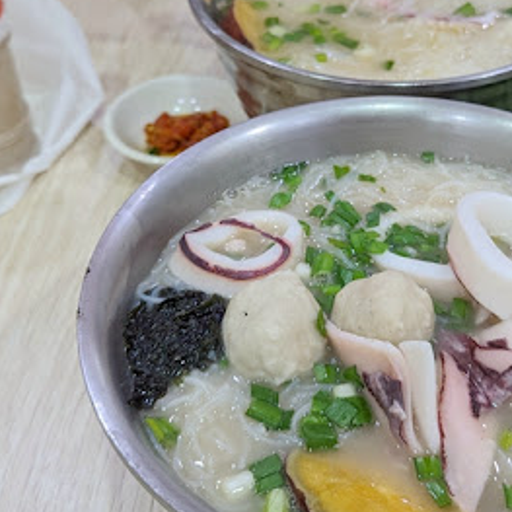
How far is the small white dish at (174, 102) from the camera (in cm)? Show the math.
Endpoints: (111, 147), (229, 83)
Real size ~ 7.4 cm
Size in the image = sqrt((229 - 111)**2 + (147 - 83)**2) = 134 px
Focal length ~ 910 px
Depth = focal length * real size / size in the image = 910 * 7.4 / 134 = 50.3 cm
